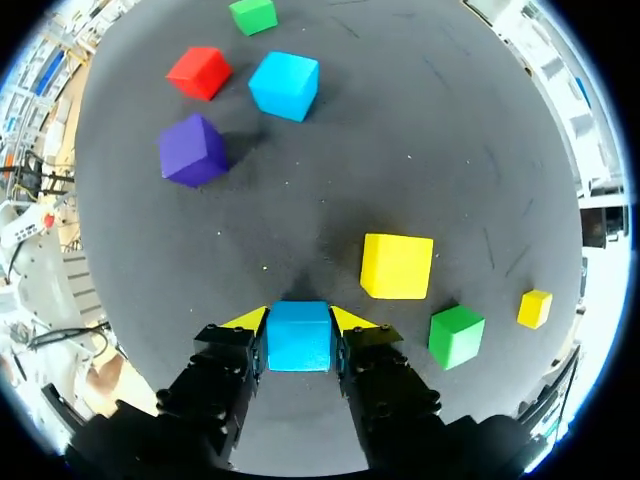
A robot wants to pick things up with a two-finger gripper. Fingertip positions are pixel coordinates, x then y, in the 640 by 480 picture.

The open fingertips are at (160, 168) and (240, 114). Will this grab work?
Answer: Yes

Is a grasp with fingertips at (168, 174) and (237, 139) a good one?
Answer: Yes

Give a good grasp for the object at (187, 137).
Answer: [[173, 203], [222, 111]]

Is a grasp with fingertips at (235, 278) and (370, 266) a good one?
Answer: No

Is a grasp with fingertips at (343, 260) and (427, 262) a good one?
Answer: Yes

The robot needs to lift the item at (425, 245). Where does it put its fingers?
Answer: [[371, 300], [380, 220]]

